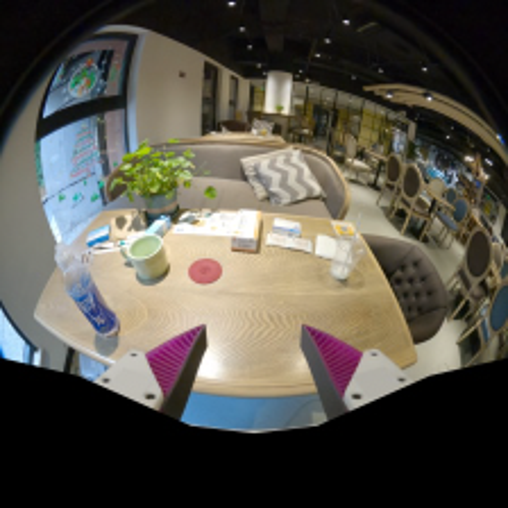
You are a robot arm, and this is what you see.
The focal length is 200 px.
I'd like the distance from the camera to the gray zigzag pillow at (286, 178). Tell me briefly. Roughly 129.5 centimeters from the viewpoint.
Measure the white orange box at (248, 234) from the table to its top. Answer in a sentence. It's 5.2 centimeters tall.
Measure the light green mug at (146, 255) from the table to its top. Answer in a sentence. I'd say 7.7 centimeters.
